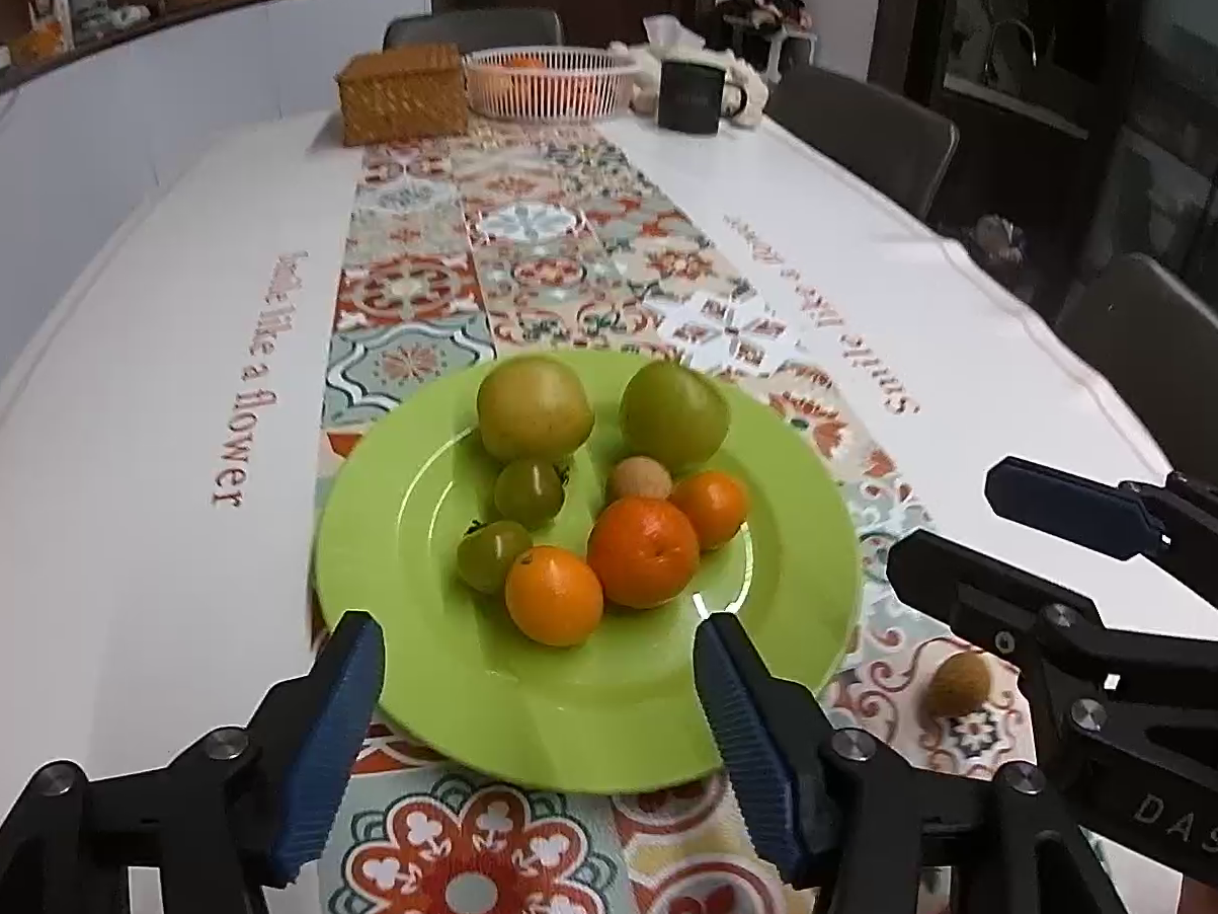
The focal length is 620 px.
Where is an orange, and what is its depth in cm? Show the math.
Location: (644, 542)
Edge pixels: (615, 501), (670, 598)
Span in the image = √((670 - 615)² + (598 - 501)²) = 112 px
True span ≈ 4.0 cm
Depth = focal length · true span / span in the image = 620 · 4.0 / 112 = 22.1 cm
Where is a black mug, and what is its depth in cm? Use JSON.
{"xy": [688, 84], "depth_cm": 67.6}
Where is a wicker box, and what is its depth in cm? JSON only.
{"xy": [402, 93], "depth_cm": 64.5}
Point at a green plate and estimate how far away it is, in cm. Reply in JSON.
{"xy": [604, 715], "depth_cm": 19.4}
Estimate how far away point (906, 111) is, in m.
0.586
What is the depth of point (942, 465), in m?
0.293
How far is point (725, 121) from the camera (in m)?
0.797
